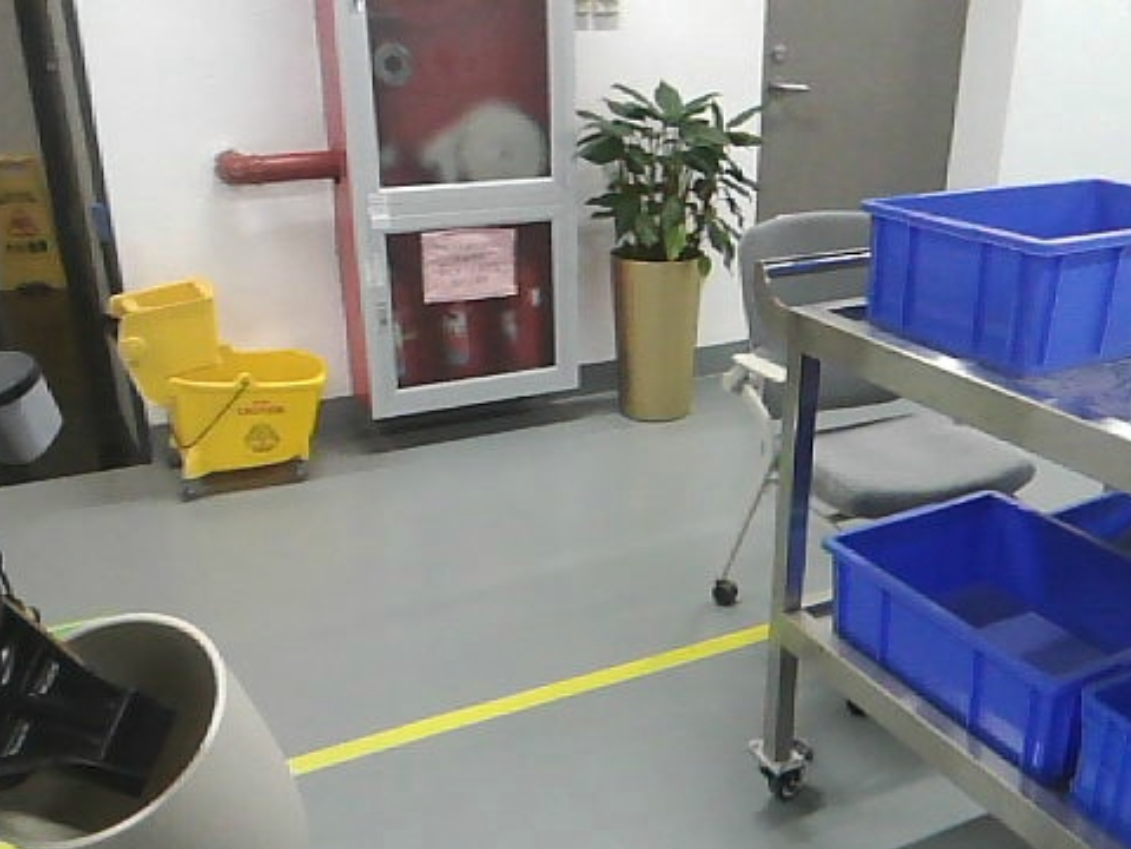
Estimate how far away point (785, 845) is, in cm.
196.7
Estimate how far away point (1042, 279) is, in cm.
142.9
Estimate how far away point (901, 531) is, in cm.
183.9
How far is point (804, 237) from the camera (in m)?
2.492
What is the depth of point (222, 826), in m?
0.353
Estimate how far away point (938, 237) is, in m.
1.549
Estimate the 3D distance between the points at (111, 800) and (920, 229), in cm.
139.7
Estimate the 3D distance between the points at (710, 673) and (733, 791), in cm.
40.4
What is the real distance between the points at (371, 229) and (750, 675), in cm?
171.8
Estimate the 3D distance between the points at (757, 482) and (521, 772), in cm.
78.0
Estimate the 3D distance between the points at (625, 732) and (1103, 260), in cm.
122.2
